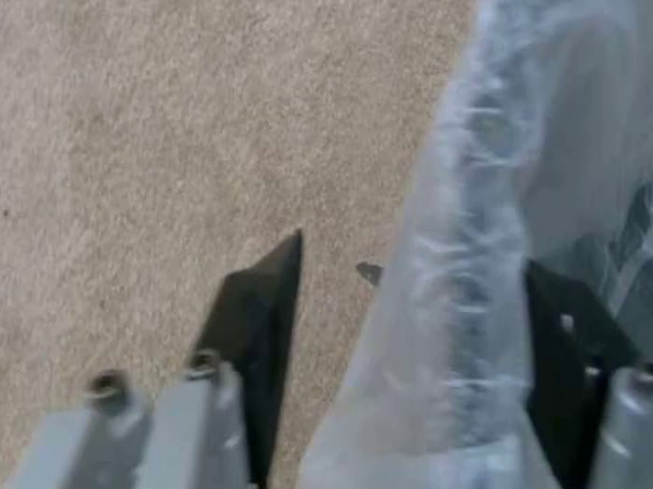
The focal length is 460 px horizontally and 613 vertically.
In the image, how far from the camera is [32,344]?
1.349ft

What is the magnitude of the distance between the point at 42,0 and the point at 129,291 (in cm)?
24.2

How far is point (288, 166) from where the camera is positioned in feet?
1.21

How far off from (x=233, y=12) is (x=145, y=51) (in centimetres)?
8.5

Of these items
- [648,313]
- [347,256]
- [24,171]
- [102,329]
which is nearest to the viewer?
[648,313]

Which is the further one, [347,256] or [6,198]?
[6,198]

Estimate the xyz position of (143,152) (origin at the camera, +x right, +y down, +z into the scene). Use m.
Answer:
(-0.156, -0.059, 0.408)

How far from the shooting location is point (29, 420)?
40.1 centimetres

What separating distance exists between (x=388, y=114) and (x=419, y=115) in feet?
0.08

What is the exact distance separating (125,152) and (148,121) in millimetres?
29

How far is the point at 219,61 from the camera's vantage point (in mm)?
401

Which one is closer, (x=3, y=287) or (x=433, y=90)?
(x=433, y=90)

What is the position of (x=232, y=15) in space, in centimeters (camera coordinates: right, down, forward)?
(-7.9, -14.7, 40.4)

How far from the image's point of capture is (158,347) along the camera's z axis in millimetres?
376

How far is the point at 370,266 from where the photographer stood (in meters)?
0.34

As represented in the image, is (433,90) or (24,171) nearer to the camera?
(433,90)

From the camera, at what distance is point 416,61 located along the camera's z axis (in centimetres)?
35.5

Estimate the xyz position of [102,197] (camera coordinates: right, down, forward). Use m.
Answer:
(-0.195, -0.030, 0.413)

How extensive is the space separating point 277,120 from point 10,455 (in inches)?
12.49

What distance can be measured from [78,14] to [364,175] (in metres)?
0.30

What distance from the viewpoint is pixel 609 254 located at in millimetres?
273

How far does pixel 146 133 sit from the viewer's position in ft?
1.34

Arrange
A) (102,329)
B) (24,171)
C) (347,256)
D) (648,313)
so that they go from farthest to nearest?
(24,171)
(102,329)
(347,256)
(648,313)
